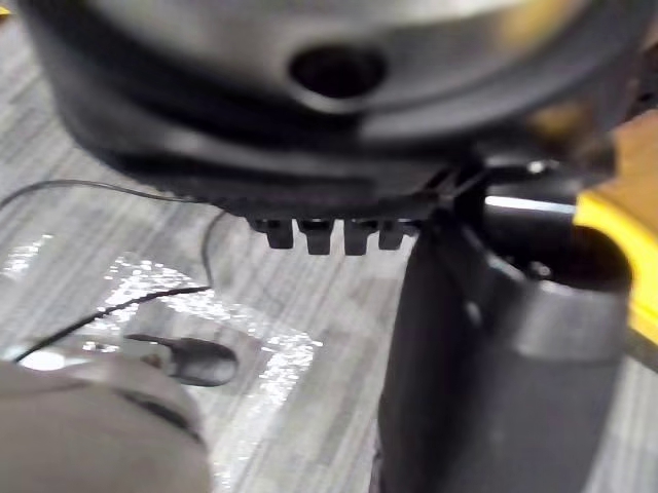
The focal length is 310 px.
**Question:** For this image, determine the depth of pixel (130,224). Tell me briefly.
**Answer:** About 58.5 centimeters.

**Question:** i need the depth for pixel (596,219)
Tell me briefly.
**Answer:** 65.4 centimeters or so.

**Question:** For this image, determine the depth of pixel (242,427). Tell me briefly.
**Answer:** About 57.5 centimeters from the camera.

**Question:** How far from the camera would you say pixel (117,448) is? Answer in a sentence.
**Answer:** The depth is 11.1 centimeters.

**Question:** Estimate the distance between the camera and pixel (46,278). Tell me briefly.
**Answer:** Roughly 53.7 centimeters.

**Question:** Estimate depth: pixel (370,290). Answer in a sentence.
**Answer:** It's 69.8 centimeters away.

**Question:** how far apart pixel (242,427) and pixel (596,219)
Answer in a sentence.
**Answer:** I get 83.9 centimeters.

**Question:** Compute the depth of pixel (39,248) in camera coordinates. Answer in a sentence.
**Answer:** Pixel (39,248) sits about 54.1 centimeters away.

